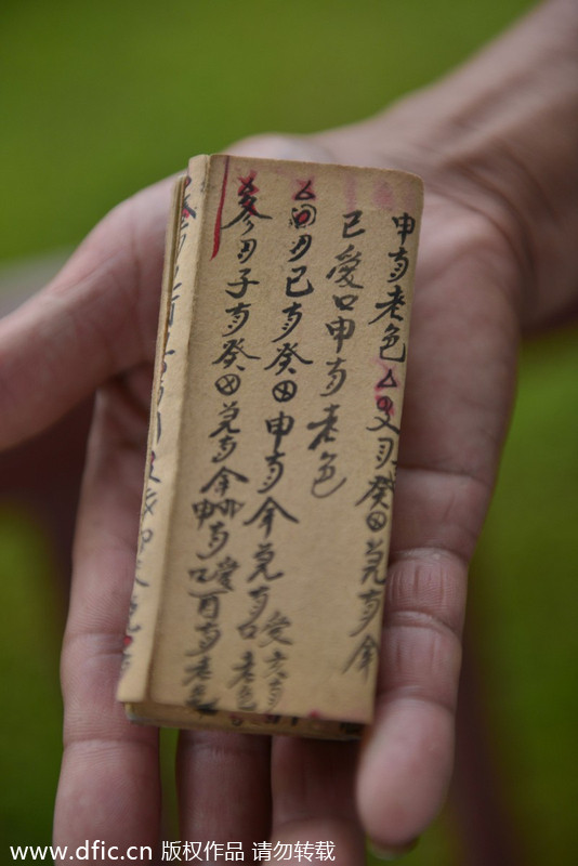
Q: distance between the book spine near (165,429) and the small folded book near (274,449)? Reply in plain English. Estimated: 21 mm.
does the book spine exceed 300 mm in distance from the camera no
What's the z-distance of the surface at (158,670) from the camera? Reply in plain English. 225 mm from the camera.
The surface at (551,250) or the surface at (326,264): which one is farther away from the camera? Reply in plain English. the surface at (551,250)
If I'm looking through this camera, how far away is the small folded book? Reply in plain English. 237 mm from the camera.
